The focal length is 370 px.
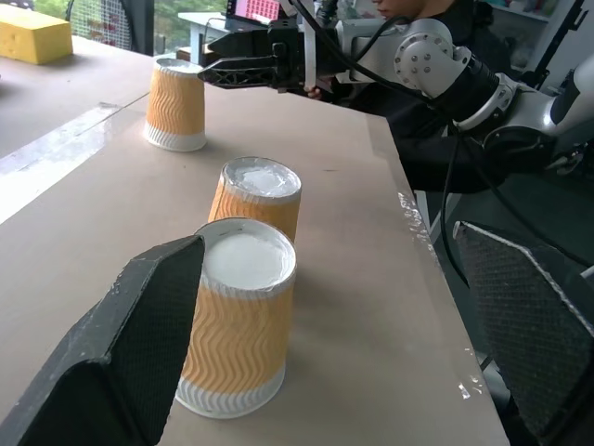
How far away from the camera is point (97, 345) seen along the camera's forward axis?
5.8 cm

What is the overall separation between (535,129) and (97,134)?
449mm

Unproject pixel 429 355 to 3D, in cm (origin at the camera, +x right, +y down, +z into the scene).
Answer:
(9.2, 9.2, 25.6)

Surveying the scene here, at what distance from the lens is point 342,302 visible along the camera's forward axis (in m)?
0.277

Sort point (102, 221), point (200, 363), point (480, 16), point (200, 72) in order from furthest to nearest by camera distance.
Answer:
point (480, 16) → point (200, 72) → point (102, 221) → point (200, 363)

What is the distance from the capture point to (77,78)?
52.2 centimetres

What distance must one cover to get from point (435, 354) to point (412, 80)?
9.88 inches

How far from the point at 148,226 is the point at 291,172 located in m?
0.125

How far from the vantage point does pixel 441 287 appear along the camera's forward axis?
1.064 feet

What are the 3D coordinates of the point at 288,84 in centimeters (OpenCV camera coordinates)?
(-0.9, -13.1, 34.3)

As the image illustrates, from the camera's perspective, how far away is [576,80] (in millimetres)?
317

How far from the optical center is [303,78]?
0.336 meters

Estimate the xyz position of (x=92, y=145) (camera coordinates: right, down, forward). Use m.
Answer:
(-0.210, -0.080, 0.372)

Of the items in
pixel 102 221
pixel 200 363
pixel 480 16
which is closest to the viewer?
pixel 200 363

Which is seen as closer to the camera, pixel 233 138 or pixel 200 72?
pixel 200 72

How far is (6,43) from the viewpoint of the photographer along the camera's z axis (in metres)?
0.476

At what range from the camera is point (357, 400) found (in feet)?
0.702

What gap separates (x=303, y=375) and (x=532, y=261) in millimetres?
172

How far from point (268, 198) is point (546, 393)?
0.190 meters

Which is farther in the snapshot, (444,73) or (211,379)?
(444,73)

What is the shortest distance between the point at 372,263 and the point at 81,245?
23.2 cm

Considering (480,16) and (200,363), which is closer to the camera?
(200,363)

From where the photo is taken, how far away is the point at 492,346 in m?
0.080
